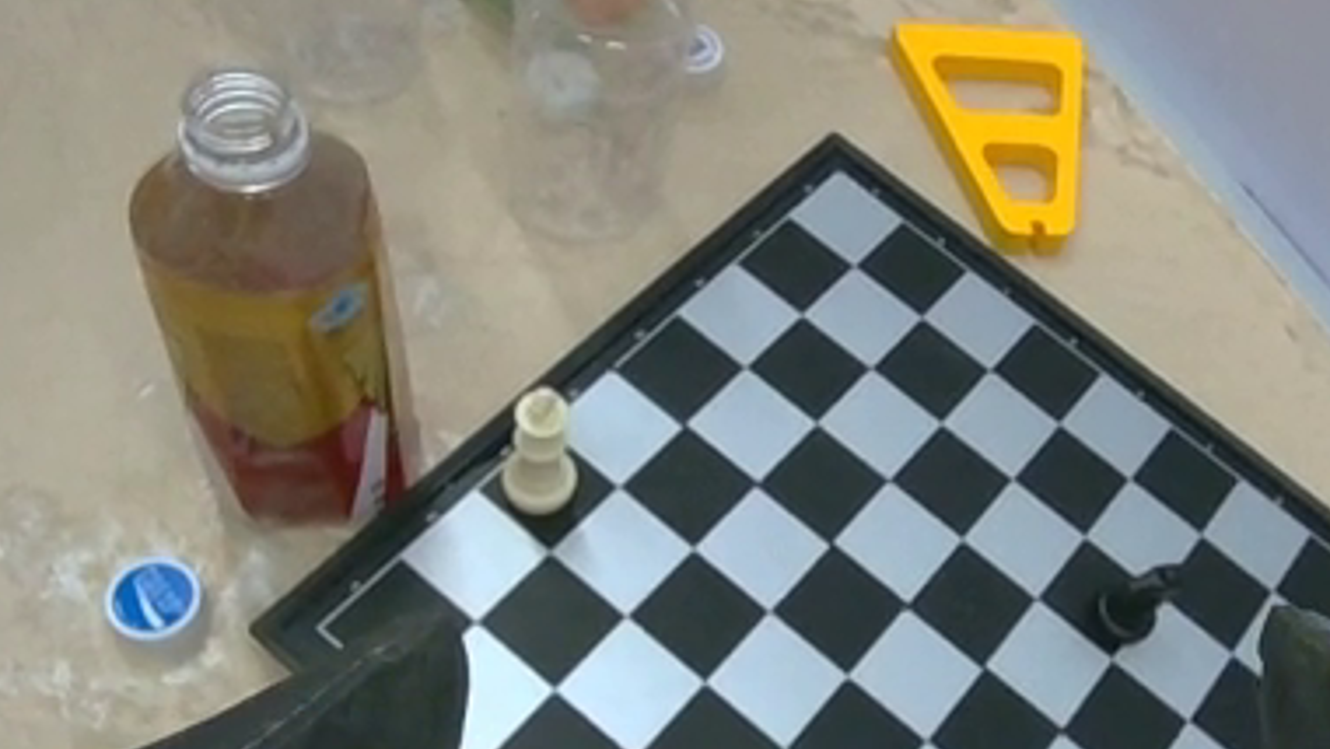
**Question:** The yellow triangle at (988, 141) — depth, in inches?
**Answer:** about 24.7 in

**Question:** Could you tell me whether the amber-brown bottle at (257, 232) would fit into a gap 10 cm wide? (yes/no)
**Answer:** yes

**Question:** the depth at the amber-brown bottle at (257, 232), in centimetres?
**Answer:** about 35.9 cm

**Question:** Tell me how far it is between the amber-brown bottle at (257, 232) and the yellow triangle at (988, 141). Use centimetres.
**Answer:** about 35.6 cm

